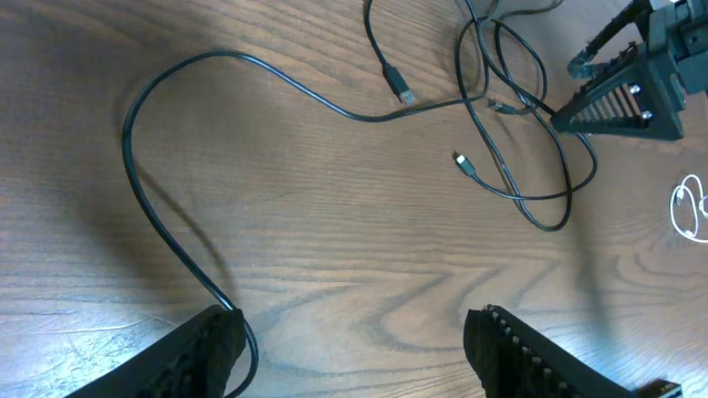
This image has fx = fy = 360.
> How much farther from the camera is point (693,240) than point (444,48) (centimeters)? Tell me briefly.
Looks like 29.2 centimeters.
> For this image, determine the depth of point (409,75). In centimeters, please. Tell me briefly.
Approximately 37.5 centimeters.
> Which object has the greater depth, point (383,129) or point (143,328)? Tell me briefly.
Point (383,129).
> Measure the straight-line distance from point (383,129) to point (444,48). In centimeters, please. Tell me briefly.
Close to 13.9 centimeters.
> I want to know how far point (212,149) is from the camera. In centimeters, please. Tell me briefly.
Around 26.8 centimeters.
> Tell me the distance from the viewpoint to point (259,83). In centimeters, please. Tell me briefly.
Somewhere near 29.2 centimeters.
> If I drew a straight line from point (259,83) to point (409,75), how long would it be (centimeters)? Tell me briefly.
My estimate is 16.2 centimeters.
